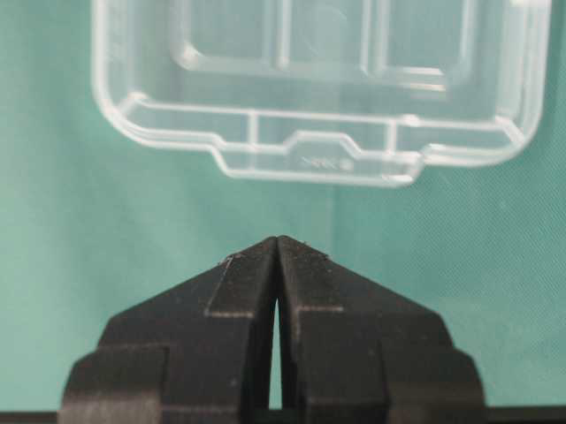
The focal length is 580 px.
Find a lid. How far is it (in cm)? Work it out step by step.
Position in the image: (352, 92)
Opposite edges: (95, 93), (542, 93)
Apparent span = 542 - 95 = 447 px
Physical span: about 20.4 cm
Depth = focal length * physical span / apparent span = 580 * 20.4 / 447 = 26.5 cm
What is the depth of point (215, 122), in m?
0.260
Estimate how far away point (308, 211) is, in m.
0.271
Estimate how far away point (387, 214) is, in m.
0.272
